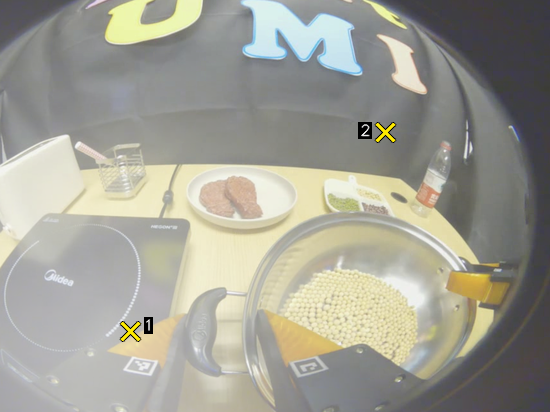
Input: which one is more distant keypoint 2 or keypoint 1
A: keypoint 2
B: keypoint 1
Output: A: keypoint 2
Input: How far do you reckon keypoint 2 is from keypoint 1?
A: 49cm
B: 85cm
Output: B: 85cm
